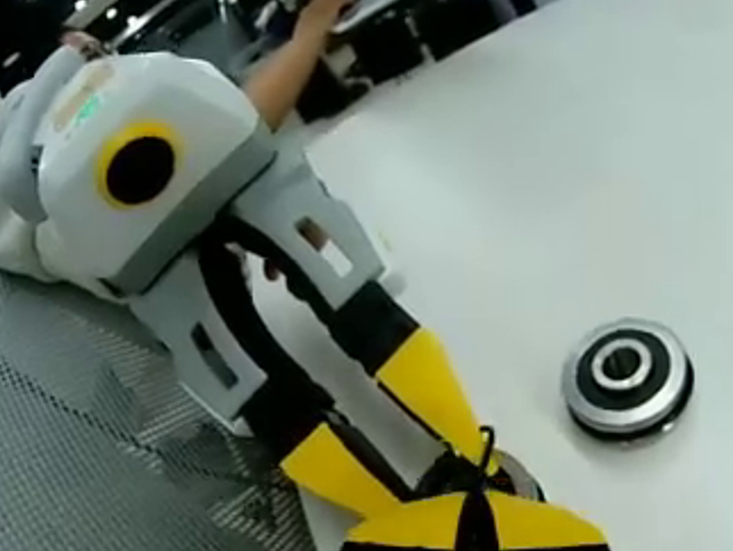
1. Depth reading at the surface at 565,160? Answer in a sentence.
The surface at 565,160 sits about 255 mm away.
2. Seen from the camera, which is farther off, the surface at 476,299 or the surface at 731,499? Answer in a sentence.
The surface at 476,299 sits farther back.
3. Distance, the surface at 565,160 to the surface at 276,360? Tell me briefly.
About 199 mm apart.
